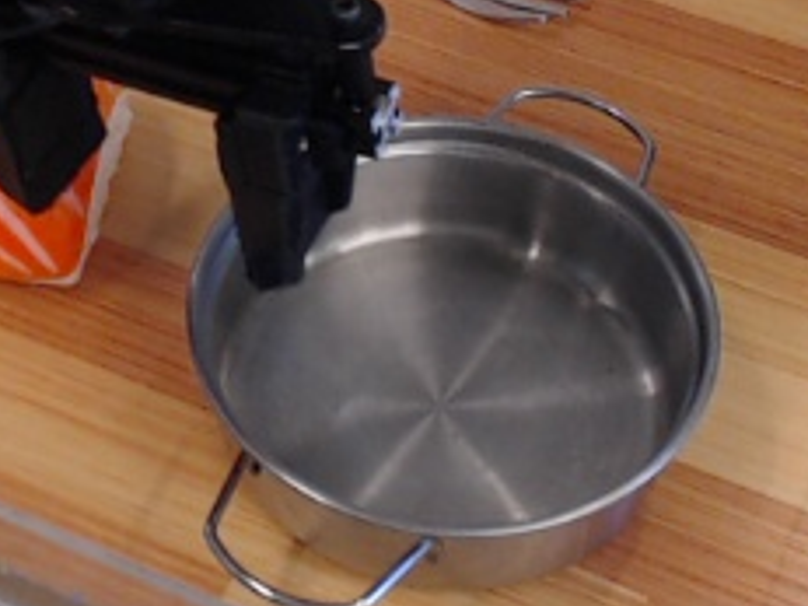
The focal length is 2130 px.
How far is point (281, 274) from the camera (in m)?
0.387
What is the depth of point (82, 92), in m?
0.422
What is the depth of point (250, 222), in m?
0.379
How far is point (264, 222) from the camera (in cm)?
37.6
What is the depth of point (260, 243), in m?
0.382
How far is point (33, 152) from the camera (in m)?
0.412
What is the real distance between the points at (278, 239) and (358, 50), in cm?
4.4
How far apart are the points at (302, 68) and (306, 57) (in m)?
0.003
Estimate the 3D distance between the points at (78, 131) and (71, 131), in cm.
0.3
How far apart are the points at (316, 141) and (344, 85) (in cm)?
1.5
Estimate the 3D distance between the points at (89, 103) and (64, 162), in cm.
1.3
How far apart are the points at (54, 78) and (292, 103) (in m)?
0.072
